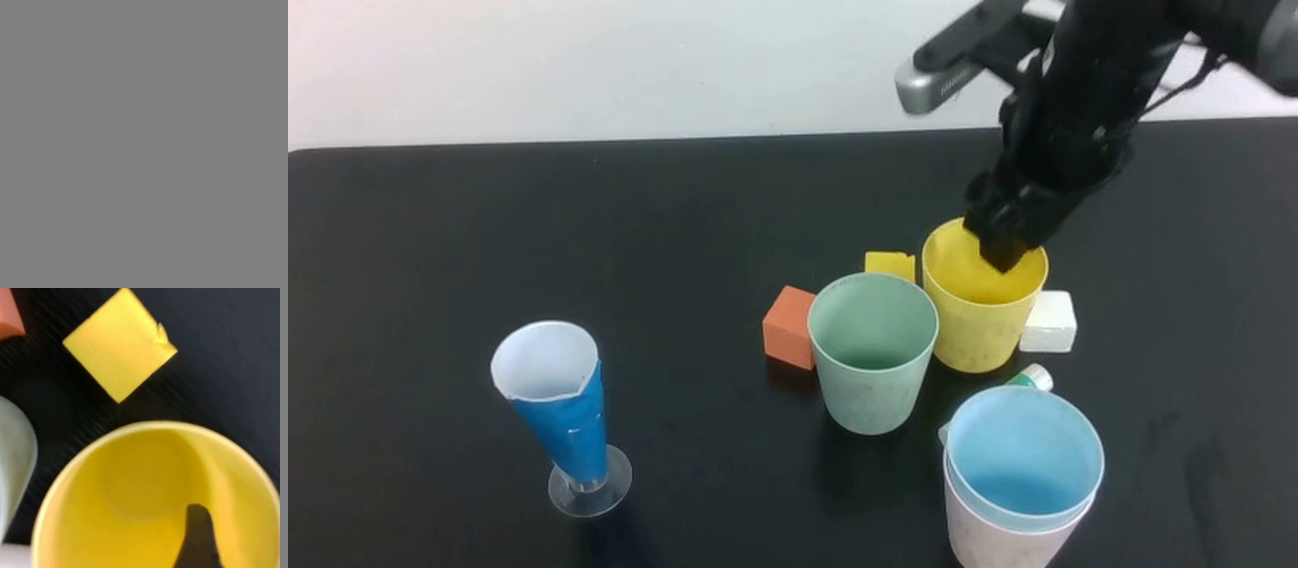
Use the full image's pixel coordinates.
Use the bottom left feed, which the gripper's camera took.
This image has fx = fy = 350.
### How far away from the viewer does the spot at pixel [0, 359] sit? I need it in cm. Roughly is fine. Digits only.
19

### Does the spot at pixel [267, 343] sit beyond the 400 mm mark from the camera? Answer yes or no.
No.

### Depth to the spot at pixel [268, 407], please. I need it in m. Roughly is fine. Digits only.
0.20

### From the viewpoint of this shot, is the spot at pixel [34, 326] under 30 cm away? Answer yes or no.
Yes.

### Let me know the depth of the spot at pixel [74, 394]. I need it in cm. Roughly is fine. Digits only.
19

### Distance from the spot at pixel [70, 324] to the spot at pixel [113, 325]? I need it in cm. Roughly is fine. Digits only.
2

